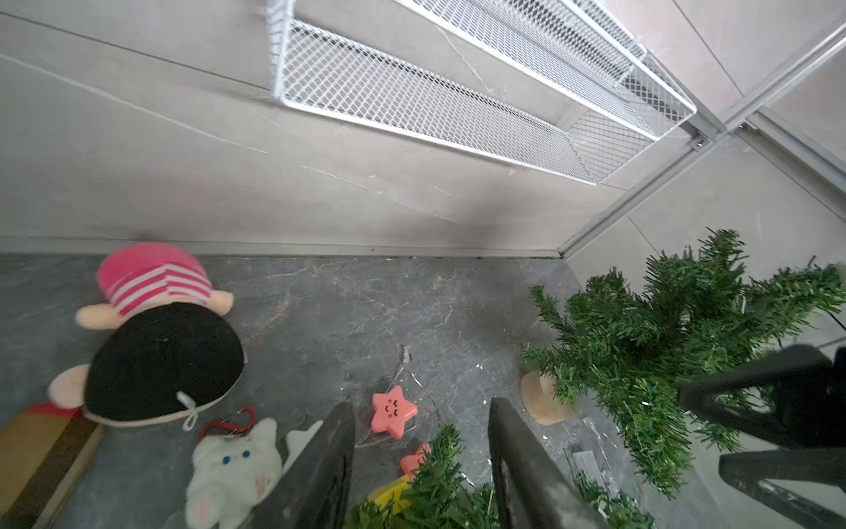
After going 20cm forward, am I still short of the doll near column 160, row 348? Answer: no
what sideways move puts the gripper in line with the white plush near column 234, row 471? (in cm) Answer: left 17.0cm
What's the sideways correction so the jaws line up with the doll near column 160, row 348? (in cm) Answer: left 22.1cm
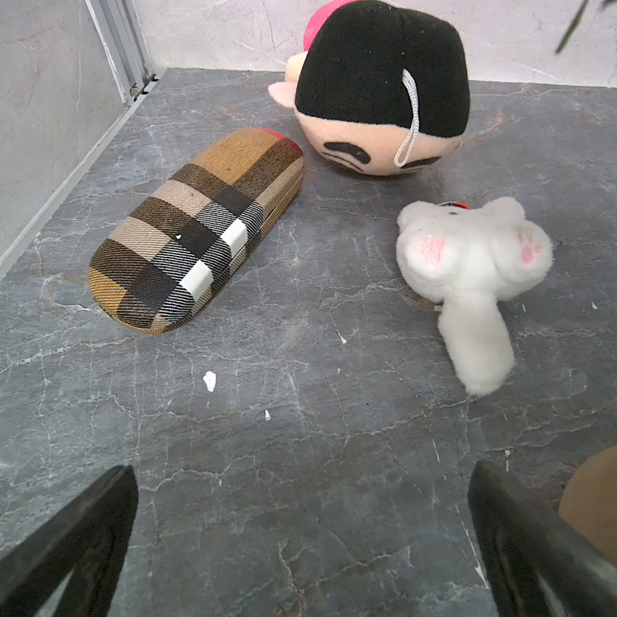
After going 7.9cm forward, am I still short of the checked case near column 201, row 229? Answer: yes
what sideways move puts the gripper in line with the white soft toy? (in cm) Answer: right 8.2cm
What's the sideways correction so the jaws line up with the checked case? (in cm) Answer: left 5.5cm
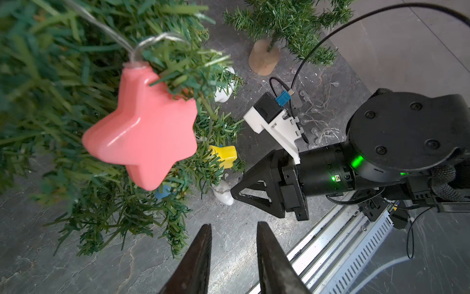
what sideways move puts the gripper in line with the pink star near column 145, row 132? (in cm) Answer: left 4.3cm
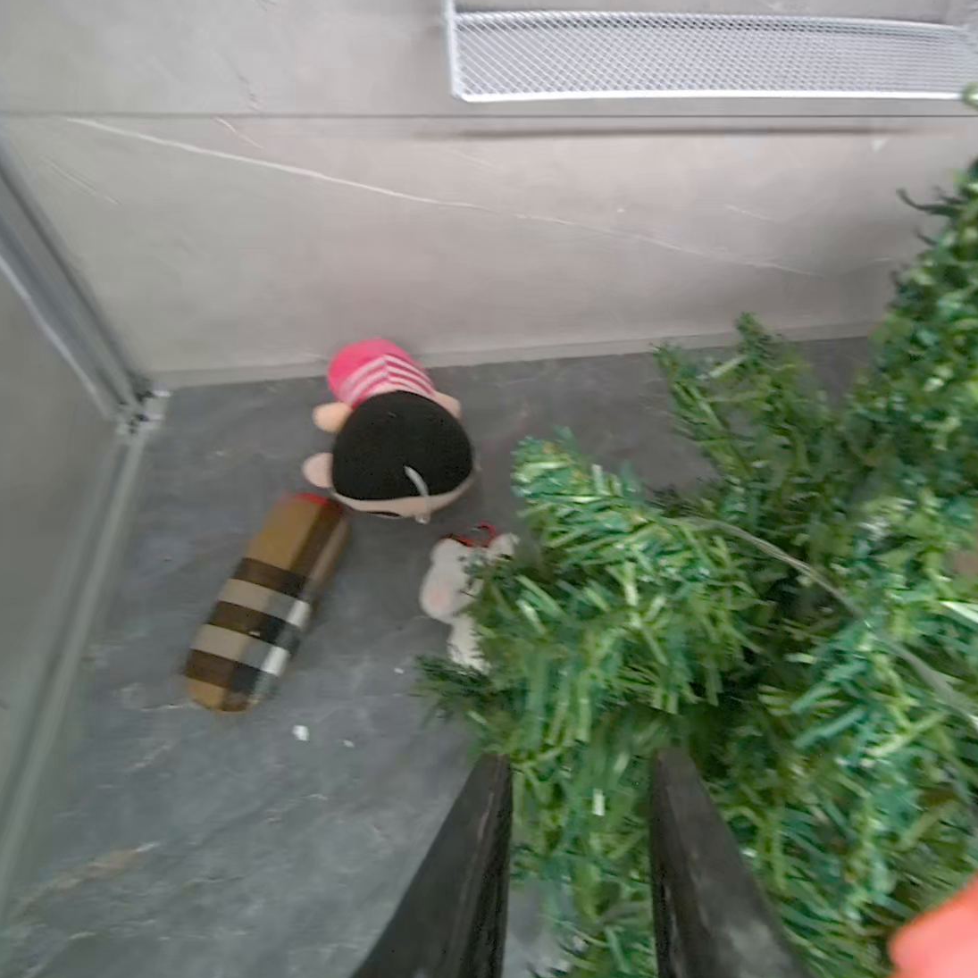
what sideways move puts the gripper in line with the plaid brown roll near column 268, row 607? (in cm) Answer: left 22.2cm
